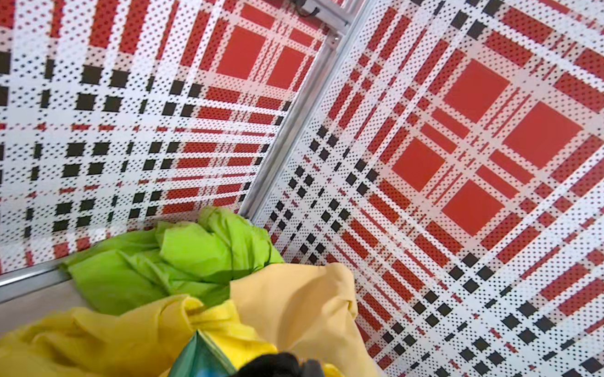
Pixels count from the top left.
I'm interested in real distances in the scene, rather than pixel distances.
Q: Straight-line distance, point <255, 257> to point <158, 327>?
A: 0.213m
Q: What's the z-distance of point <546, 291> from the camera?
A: Point <546, 291> sits about 0.495m away.
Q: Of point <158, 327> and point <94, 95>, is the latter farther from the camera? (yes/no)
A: yes
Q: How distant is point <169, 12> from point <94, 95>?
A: 0.125m
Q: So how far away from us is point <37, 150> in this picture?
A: I'd estimate 0.358m.
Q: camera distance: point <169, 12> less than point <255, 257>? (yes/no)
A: yes
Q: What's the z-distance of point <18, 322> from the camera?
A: Roughly 0.364m.
